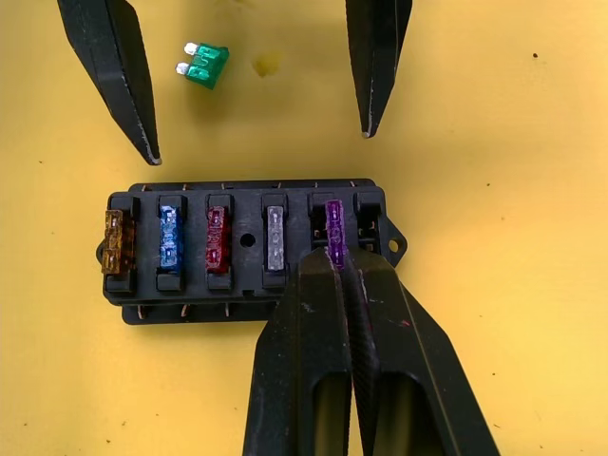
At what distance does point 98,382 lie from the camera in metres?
0.131

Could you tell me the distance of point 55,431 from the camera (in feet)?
0.416

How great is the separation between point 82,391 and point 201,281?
0.211ft

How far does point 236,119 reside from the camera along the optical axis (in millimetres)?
152

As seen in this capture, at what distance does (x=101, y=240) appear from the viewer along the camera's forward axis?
14.1 cm

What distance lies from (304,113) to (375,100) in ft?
0.131

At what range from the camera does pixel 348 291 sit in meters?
0.080

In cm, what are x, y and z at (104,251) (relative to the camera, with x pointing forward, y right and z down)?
(10.9, -5.9, 0.8)

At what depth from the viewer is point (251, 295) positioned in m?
0.117

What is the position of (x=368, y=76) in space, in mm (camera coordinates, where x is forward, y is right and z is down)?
(119, 21, -47)

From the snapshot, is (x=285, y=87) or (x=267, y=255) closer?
(x=267, y=255)

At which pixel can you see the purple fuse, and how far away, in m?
[334,224], 0.107 m

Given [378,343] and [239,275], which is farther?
[239,275]

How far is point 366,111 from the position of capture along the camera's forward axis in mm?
125

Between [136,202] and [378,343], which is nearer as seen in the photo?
[378,343]

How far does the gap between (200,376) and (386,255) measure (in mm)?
79

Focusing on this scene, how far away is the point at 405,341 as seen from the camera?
63 millimetres

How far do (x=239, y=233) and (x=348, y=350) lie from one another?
0.066 metres
